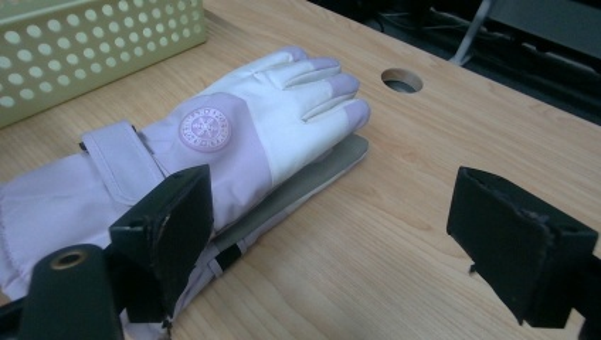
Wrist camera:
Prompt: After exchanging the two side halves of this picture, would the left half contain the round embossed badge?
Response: no

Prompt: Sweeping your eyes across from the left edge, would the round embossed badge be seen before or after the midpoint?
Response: before

